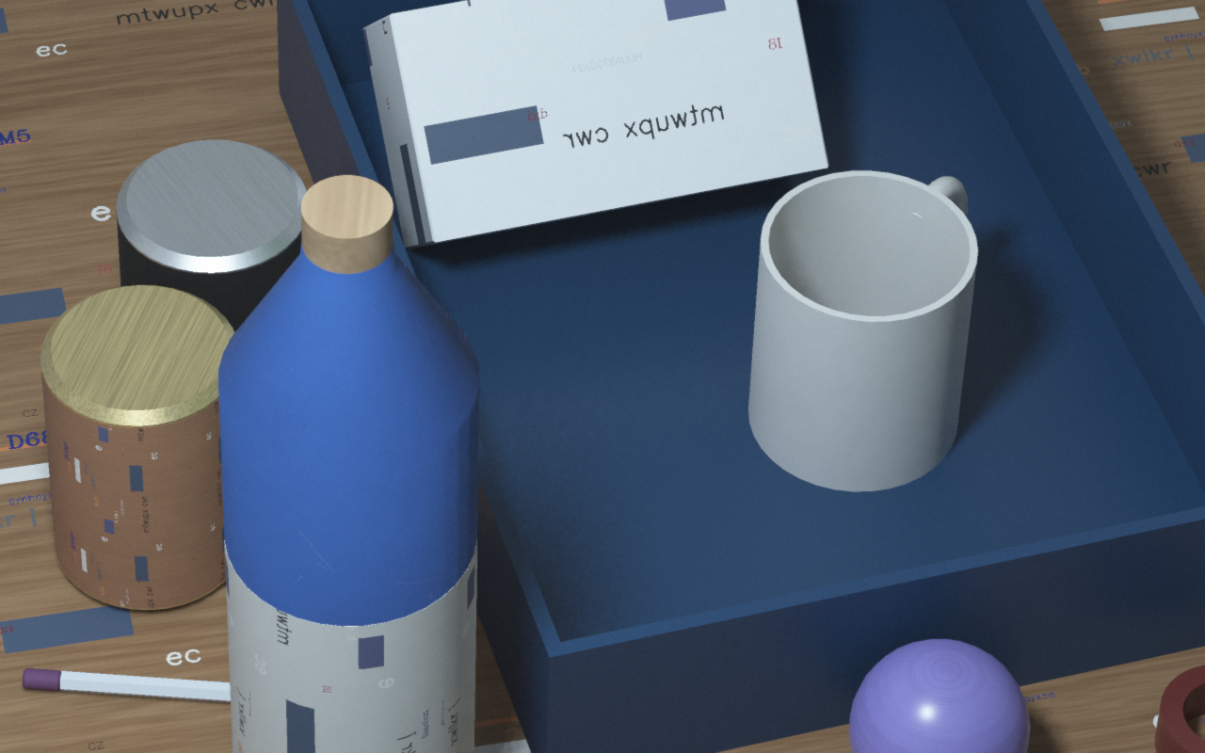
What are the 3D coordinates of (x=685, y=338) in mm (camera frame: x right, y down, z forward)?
(34, -15, 1980)

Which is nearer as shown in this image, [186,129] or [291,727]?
[291,727]

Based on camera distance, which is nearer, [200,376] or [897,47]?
[200,376]

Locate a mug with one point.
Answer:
(861,369)

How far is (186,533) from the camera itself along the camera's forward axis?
1.84 metres

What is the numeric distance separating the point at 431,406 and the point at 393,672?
0.12 meters

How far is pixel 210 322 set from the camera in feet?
6.00

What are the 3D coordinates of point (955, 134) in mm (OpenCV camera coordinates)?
(150, -103, 2071)

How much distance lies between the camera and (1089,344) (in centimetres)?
198.5

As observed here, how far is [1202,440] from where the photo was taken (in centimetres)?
191.9

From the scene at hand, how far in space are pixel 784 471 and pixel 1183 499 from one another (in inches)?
6.22

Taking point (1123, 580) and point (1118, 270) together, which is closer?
point (1123, 580)

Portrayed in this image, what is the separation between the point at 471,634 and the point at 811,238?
0.949ft

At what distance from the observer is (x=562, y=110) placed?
77.33 inches

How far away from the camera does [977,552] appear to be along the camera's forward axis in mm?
1902

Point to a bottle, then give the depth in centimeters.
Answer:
[350,498], 161.8 centimeters

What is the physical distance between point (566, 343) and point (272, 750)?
308 mm

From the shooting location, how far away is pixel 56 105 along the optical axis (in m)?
2.07

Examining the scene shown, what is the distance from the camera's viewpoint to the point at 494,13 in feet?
6.43
